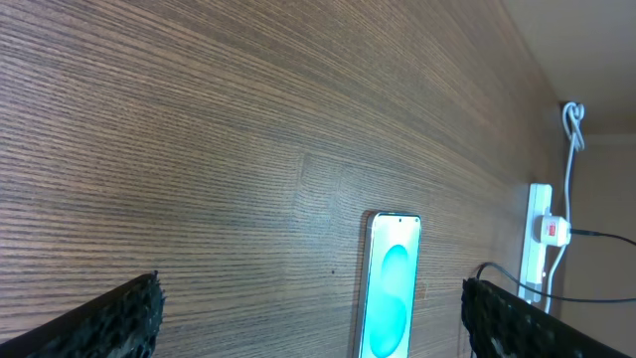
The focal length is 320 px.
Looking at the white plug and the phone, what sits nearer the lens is the phone.
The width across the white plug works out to 0.04m.
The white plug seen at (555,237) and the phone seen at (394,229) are 0.41m apart.
